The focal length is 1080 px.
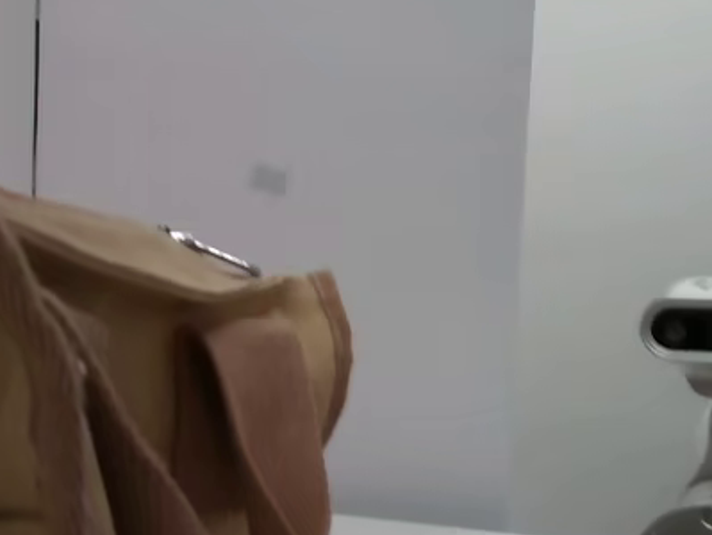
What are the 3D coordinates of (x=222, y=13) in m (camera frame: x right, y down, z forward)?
(-0.108, -0.205, 0.883)

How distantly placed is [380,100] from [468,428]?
280 millimetres

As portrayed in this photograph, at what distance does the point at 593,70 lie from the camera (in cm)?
170.0

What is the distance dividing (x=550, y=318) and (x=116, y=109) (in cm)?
101.5

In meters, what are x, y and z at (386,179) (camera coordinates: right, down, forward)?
(0.025, -0.072, 0.889)

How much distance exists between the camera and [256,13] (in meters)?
0.88

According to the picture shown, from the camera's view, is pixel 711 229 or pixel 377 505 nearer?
pixel 377 505

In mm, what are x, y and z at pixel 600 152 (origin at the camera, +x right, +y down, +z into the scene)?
(379, -179, 1709)

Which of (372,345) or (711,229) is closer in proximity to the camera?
(372,345)

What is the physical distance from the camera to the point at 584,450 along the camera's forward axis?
69.25 inches

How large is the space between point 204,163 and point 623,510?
1137mm

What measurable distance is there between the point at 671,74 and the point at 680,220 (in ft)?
0.74

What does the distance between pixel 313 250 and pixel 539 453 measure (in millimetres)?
986

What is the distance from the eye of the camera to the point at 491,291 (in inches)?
35.08

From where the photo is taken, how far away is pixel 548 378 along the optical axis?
1756 mm

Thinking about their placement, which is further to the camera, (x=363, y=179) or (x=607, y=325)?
(x=607, y=325)

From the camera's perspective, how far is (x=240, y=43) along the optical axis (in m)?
0.89

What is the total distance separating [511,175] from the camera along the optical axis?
34.74 inches

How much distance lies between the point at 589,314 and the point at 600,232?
0.13 meters

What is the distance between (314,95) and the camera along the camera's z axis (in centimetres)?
88.7

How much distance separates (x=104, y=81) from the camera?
89.1 centimetres
